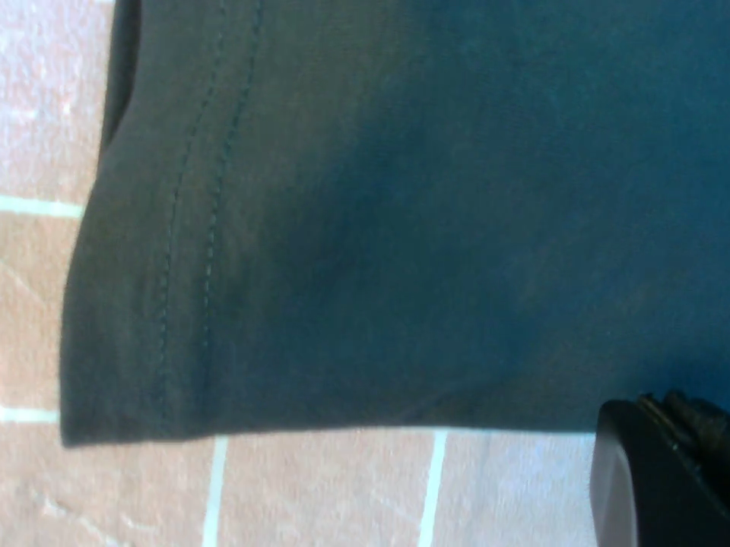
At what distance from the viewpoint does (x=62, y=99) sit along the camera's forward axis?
126 millimetres

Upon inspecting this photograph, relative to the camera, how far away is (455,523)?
0.515 feet

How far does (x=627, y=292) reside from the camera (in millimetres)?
127

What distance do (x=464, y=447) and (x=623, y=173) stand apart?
69 mm

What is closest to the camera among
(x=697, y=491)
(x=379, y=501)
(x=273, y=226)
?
(x=697, y=491)

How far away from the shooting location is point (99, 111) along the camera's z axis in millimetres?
128

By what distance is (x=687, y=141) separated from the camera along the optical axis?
12.7 cm

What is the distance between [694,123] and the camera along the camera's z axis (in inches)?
4.99

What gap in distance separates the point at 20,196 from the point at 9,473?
5.3cm

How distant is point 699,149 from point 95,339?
0.117 meters

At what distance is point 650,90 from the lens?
126 mm

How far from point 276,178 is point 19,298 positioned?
0.173ft

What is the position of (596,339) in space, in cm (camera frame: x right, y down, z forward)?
(4.4, 1.2, 12.8)

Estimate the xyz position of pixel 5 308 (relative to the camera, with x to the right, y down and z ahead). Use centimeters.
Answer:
(-6.5, 0.6, 12.9)

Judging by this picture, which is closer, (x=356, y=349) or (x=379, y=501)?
(x=356, y=349)

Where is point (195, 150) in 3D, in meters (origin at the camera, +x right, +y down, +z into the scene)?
(-0.029, -0.021, 0.121)

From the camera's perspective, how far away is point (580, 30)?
0.409ft

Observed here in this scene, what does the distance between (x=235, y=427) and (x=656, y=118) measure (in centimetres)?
9.8

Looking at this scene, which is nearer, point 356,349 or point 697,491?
point 697,491

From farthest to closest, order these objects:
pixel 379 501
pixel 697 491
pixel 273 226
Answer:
pixel 379 501 > pixel 273 226 > pixel 697 491

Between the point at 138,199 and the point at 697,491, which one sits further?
the point at 138,199

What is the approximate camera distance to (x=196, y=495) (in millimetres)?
143

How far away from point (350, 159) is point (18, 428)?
80 mm
